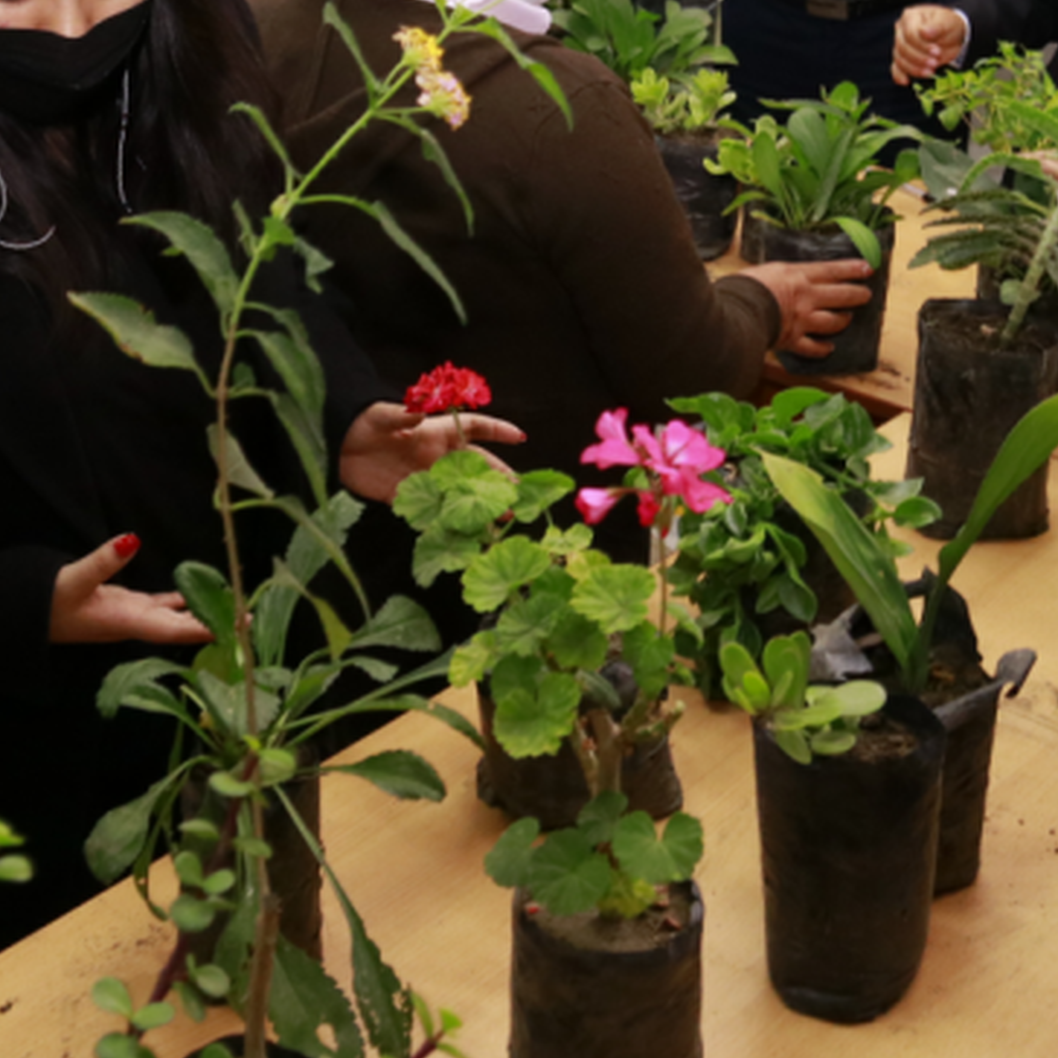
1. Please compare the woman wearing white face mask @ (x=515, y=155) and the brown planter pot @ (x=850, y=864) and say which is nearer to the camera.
The brown planter pot
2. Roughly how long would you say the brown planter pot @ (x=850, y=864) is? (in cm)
17.5 centimetres
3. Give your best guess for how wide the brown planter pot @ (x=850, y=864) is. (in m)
0.090 metres
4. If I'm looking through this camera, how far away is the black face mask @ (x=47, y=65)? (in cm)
171.1 centimetres
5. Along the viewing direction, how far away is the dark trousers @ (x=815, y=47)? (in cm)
332.2 centimetres
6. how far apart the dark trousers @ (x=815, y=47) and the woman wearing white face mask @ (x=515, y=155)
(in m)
1.599 metres
